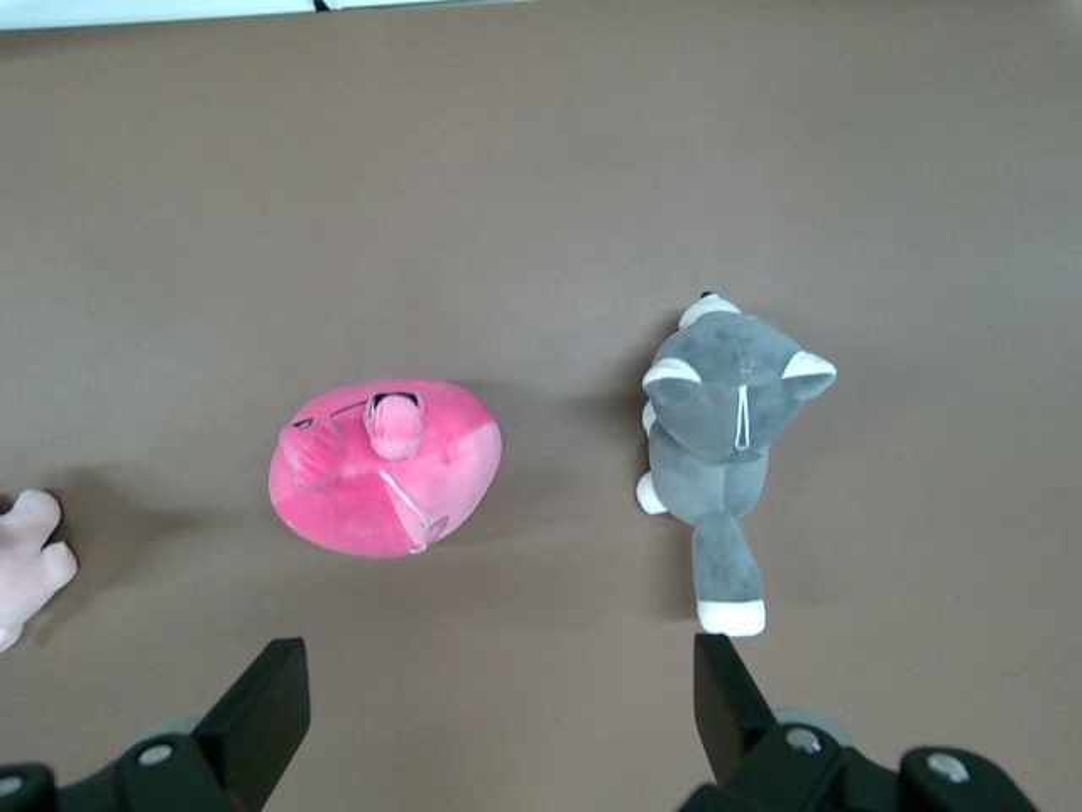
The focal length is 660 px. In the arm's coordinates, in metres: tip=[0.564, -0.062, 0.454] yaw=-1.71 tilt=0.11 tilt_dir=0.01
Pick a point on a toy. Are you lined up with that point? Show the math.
Toy: pixel (384, 464)
Where the gripper would land: (537, 466)
Offset right in the image ≈ -0.104 m
Offset up in the image ≈ 0.019 m
Image right, in the arm's axes = (cos(yaw), sin(yaw)) = (cos(-1.71), sin(-1.71)) = (-0.139, -0.990)
Image up, in the arm's axes = (-sin(yaw), cos(yaw)) = (0.990, -0.139)
Move = offset right * image right + offset up * image up = -0.104 * (-0.139, -0.990) + 0.019 * (0.990, -0.139) = (0.033, 0.100) m
Target = tip + move = (0.564, -0.062) + (0.033, 0.100) = (0.597, 0.038) m
Distance to move = sqrt(0.033^2 + 0.100^2) = 0.105 m
Lined up (within 0.02 m)? 0.105 >= 0.02, so no
